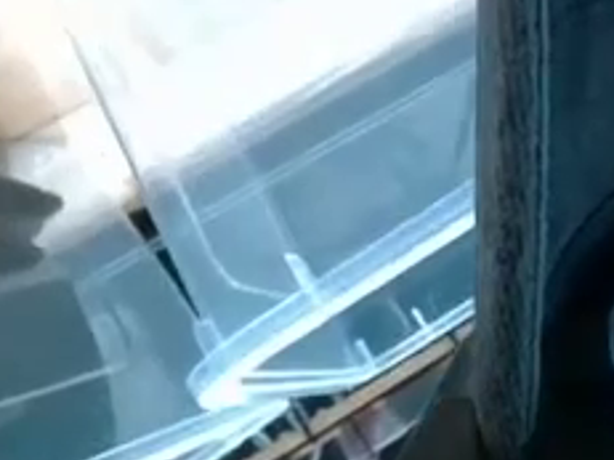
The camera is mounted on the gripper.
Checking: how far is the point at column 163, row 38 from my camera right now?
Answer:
The depth is 309 mm.
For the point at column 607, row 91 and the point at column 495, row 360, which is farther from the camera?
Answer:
It would be the point at column 607, row 91.
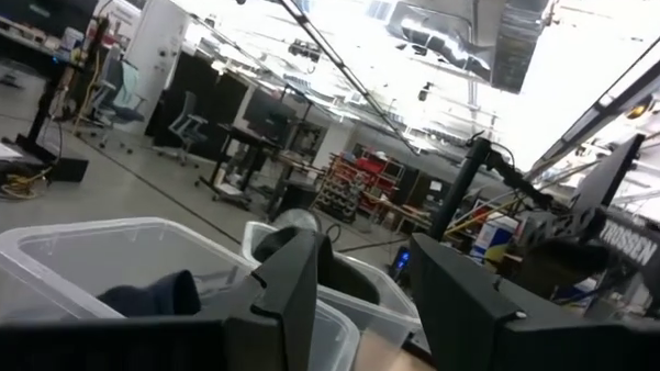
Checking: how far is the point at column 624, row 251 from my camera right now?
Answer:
The depth is 327 mm.
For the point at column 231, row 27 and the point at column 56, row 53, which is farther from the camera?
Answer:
It would be the point at column 231, row 27.
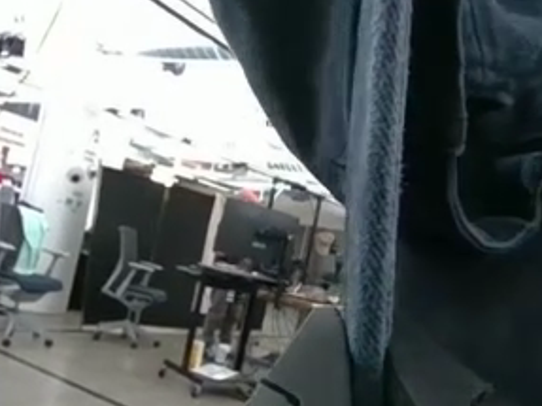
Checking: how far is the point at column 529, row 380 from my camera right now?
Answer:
The depth is 160 mm.
